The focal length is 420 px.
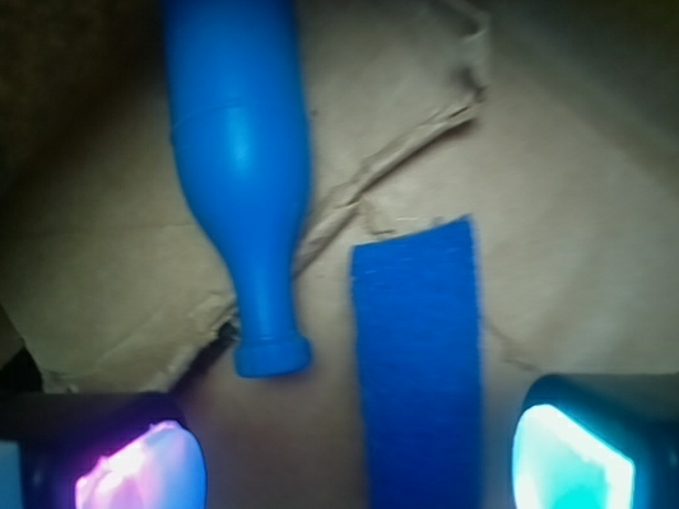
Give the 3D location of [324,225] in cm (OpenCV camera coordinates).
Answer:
(-0.4, -0.7, 10.9)

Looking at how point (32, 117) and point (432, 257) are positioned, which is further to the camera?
point (32, 117)

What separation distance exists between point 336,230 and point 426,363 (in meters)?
0.041

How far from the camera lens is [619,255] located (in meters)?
0.107

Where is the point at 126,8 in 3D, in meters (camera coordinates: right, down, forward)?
(-0.063, -0.073, 0.120)

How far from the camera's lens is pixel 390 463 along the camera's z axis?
89mm

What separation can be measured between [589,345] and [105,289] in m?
0.131

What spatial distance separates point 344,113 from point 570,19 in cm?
6.6

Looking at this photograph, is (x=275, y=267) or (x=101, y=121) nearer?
(x=275, y=267)

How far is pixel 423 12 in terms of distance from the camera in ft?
0.368

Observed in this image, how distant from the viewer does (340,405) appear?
10.9 cm

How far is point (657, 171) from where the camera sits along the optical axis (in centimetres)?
10.8

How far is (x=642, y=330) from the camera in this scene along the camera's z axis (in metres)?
0.105

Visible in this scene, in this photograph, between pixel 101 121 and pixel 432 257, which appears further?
pixel 101 121

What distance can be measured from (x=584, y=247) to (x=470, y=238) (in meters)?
0.038

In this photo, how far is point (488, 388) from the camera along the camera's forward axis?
0.351 ft

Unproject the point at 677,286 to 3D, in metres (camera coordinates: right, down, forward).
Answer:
(0.089, 0.008, 0.106)

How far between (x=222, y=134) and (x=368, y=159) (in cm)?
3.9

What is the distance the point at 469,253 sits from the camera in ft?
0.304

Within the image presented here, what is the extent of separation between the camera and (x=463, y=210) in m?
0.110

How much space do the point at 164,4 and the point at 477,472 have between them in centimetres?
12.9
